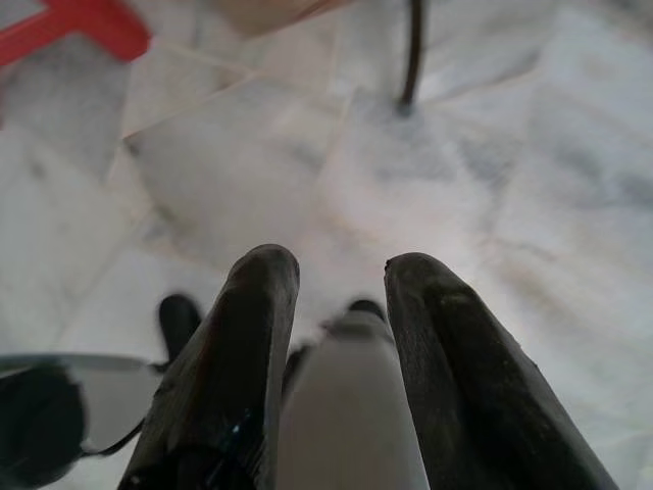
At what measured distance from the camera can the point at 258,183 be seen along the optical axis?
63.0 cm

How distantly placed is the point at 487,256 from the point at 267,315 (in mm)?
601

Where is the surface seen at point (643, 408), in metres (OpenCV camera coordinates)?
(0.463, 0.243, 0.586)

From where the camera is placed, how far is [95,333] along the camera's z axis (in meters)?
0.643

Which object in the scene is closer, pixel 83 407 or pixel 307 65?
pixel 83 407

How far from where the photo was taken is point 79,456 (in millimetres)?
312

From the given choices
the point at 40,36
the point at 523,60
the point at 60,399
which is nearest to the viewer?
the point at 60,399

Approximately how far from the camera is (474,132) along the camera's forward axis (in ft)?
2.010

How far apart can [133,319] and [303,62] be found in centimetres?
47.7

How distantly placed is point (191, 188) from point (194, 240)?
8.1cm

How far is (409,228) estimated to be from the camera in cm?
61.7

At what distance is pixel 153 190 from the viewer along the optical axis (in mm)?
639

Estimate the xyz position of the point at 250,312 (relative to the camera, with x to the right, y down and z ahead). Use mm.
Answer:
(-12, 12, 65)

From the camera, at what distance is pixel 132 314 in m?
0.639

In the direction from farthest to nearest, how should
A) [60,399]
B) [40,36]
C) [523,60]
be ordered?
[523,60] → [40,36] → [60,399]

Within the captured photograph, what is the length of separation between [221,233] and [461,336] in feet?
1.958

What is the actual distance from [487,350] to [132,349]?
0.680m

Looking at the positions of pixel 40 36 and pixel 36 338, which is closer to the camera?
pixel 40 36

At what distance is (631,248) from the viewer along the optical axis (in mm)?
597

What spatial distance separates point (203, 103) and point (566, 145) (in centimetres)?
55.6

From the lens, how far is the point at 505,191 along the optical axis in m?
0.610

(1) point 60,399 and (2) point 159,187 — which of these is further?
(2) point 159,187

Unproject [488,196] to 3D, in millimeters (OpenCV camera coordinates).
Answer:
(247, -66, 611)
